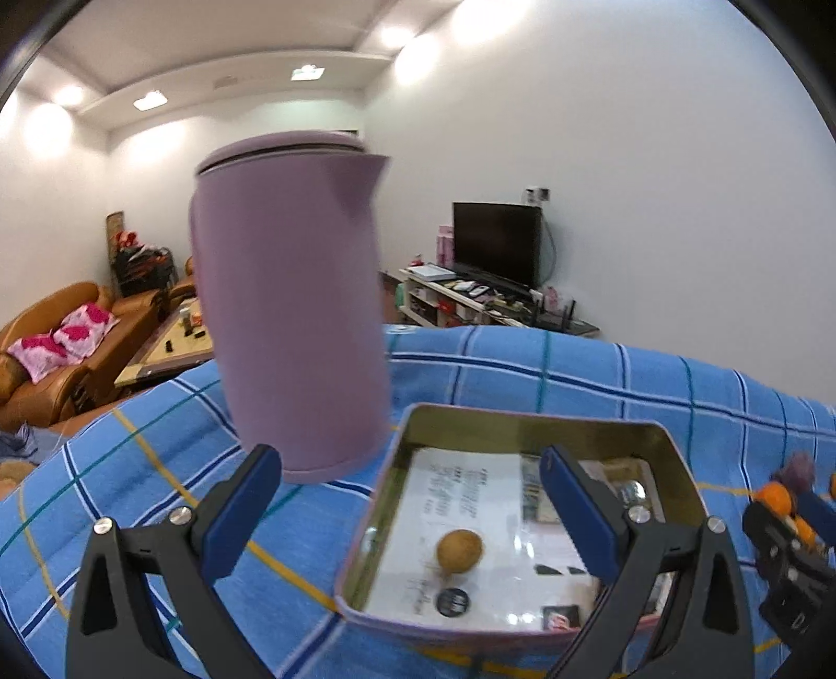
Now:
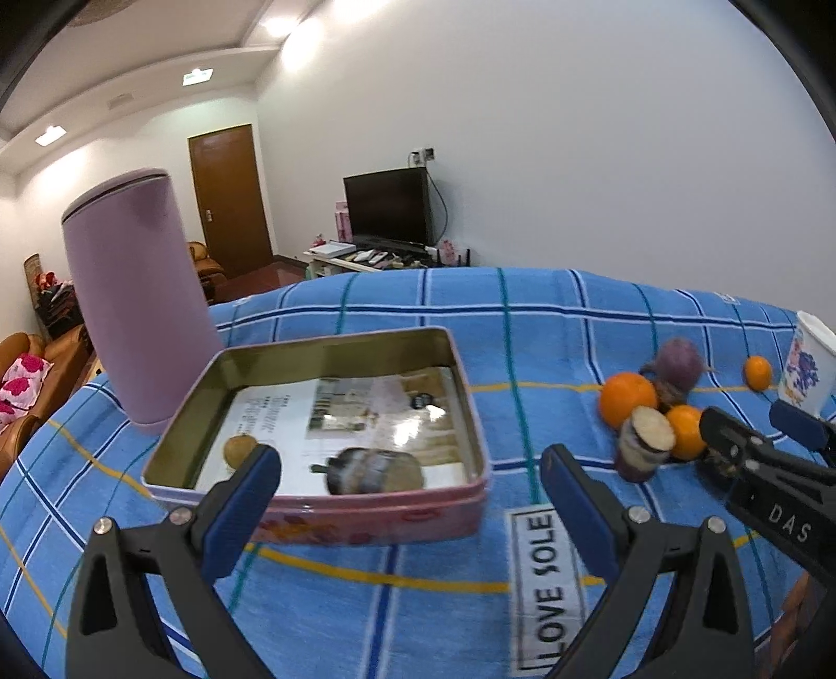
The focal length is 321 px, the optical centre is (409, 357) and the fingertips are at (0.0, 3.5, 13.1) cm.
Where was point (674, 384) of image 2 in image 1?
[797, 494]
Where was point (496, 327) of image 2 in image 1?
[683, 423]
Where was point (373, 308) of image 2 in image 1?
[575, 381]
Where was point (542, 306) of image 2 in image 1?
[717, 407]
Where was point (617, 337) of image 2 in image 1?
[761, 444]
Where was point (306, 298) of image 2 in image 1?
[498, 351]
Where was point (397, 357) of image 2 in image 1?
[595, 442]
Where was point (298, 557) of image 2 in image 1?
[528, 669]
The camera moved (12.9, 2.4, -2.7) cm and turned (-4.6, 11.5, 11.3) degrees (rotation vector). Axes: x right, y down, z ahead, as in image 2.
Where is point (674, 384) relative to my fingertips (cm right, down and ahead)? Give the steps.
Same point in image 1: (797, 494)
Lens distortion: too large to triangulate
Depth ≈ 19.9 cm
Right of the camera ≈ 22.1 cm
Down from the camera ≈ 2.2 cm
From the fingertips = (right, down, depth) - fingertips = (22.1, 2.2, 19.9) - (0.0, 3.5, 13.1) = (22.1, -1.3, 6.8) cm
Between the fingers? no
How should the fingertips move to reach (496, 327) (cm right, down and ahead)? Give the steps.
Same point in image 1: (683, 423)
Lens distortion: too large to triangulate
Depth ≈ 28.4 cm
Right of the camera ≈ 7.9 cm
Down from the camera ≈ -2.8 cm
From the fingertips = (right, down, depth) - fingertips = (7.9, -2.8, 28.4) - (0.0, 3.5, 13.1) = (7.9, -6.3, 15.3) cm
Between the fingers? no
